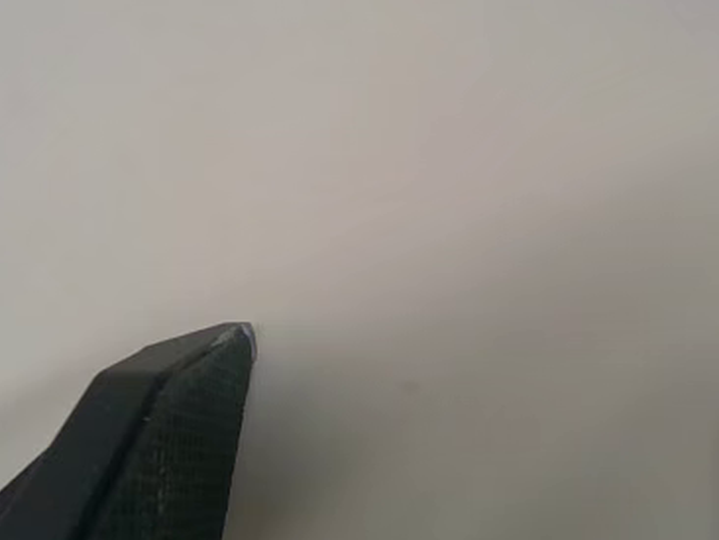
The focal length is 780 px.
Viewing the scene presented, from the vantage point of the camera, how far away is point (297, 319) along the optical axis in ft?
0.35

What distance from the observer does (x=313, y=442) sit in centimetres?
9.8

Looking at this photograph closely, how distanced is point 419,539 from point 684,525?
0.03 metres

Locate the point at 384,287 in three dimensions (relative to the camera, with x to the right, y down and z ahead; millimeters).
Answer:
(4, 2, 108)

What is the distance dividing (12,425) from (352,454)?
0.04 metres

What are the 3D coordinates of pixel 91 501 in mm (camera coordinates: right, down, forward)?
(-21, 18, 64)

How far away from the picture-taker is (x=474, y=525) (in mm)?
90

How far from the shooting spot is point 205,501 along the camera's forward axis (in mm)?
83

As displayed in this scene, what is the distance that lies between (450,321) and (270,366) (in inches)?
0.97

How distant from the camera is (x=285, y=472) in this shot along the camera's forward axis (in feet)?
0.32

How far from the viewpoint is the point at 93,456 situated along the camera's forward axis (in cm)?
6.8

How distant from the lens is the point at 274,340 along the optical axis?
106 millimetres

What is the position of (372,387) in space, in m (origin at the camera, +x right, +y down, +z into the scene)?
(0.002, 0.015, 0.101)

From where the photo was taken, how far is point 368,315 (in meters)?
0.11

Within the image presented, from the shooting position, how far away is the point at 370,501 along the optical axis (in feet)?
0.31
